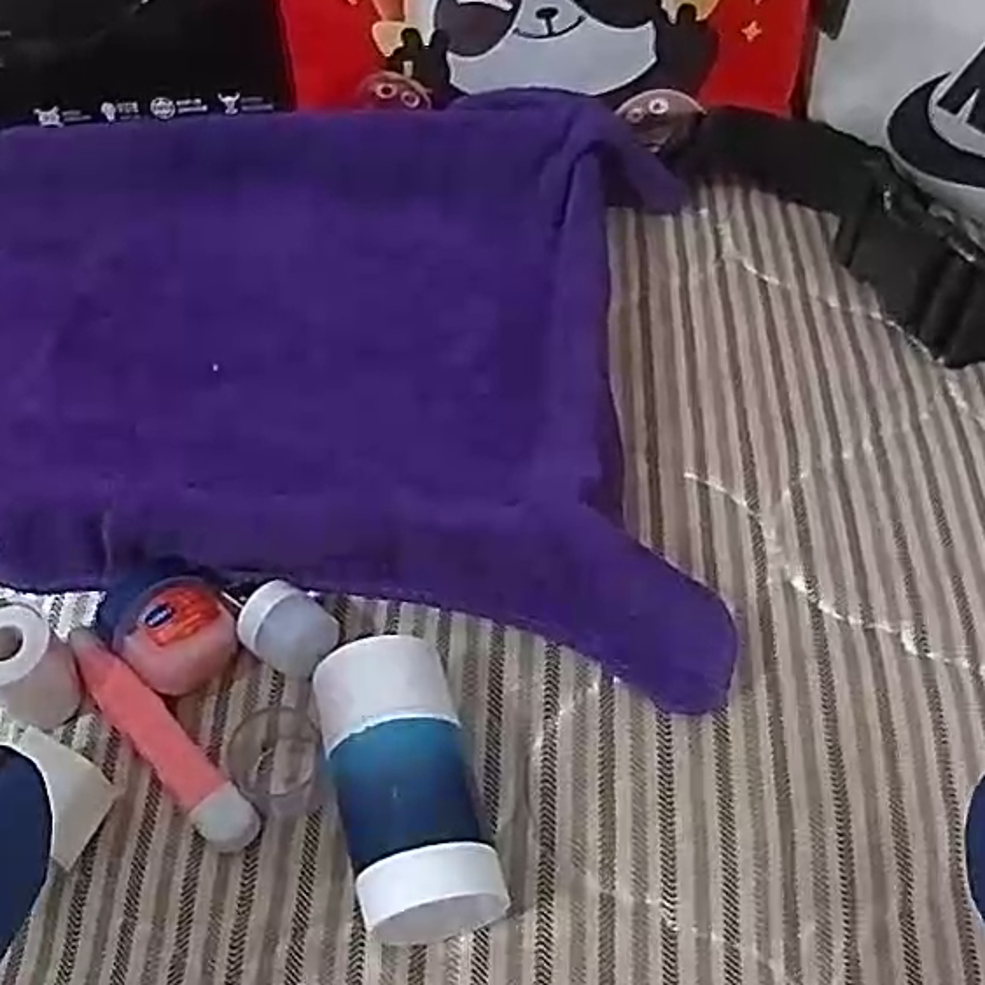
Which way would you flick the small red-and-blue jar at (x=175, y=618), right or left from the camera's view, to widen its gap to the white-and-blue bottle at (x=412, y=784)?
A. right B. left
B
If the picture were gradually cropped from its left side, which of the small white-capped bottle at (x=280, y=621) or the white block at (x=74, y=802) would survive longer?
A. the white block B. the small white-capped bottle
B
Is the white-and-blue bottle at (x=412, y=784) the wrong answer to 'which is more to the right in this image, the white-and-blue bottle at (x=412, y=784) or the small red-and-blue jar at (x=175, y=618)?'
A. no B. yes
A
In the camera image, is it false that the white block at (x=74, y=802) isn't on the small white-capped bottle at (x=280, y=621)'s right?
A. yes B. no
B
